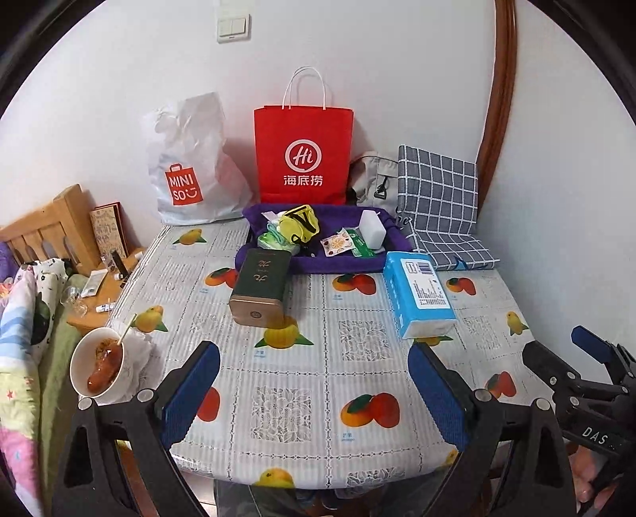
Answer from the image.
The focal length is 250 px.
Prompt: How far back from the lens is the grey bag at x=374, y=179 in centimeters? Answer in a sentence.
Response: The distance between the camera and the grey bag at x=374, y=179 comes out to 59.8 centimeters.

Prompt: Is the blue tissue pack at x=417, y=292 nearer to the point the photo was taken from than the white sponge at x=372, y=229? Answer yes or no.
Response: yes

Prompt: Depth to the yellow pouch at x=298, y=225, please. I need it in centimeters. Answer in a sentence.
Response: Relative to the camera, the yellow pouch at x=298, y=225 sits at a depth of 46.5 centimeters.

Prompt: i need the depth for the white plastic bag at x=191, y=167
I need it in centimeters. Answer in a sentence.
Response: In this image, the depth of the white plastic bag at x=191, y=167 is roughly 43.9 centimeters.

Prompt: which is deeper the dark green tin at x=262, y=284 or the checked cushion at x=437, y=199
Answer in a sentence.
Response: Of the dark green tin at x=262, y=284 and the checked cushion at x=437, y=199, the one with the larger depth is the checked cushion.

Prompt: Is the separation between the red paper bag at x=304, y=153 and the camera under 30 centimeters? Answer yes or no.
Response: no

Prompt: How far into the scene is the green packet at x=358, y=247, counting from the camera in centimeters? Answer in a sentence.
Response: Seen from the camera, the green packet at x=358, y=247 lies at a depth of 51.0 centimeters.

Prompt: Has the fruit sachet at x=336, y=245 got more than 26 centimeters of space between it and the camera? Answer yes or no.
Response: yes

